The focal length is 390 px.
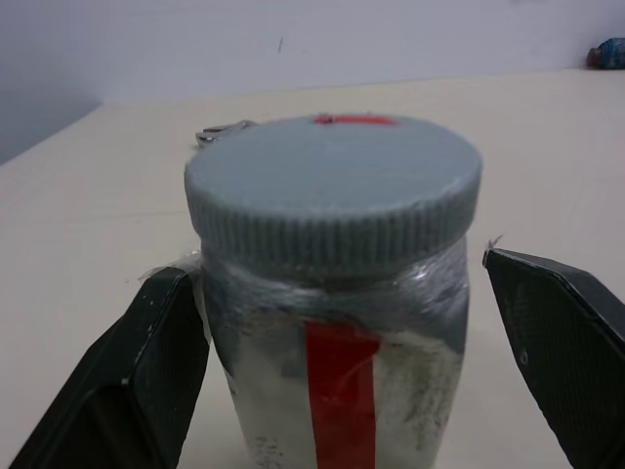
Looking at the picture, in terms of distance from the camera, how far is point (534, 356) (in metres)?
0.08

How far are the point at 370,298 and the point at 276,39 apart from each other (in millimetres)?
578

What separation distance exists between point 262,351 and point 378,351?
19 millimetres

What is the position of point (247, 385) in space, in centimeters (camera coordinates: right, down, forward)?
(-1.2, 2.9, 7.3)

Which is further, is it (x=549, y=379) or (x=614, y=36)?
(x=614, y=36)

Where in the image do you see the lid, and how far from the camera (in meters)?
(334, 180), 0.056 meters

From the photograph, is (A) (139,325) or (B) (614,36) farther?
(B) (614,36)

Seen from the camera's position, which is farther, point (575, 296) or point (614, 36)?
point (614, 36)

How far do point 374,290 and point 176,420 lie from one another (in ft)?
0.14

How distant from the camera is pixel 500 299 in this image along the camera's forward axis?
0.09 meters

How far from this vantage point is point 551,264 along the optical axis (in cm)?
7.7

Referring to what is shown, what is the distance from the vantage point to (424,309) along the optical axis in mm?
67

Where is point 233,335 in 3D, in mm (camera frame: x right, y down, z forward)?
(-13, 18, 66)

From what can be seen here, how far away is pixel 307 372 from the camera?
63mm

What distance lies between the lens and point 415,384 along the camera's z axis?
0.07 m

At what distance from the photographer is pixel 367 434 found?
0.07m

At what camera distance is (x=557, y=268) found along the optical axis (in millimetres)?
74

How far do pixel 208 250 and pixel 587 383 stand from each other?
0.07 m

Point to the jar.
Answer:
(338, 381)
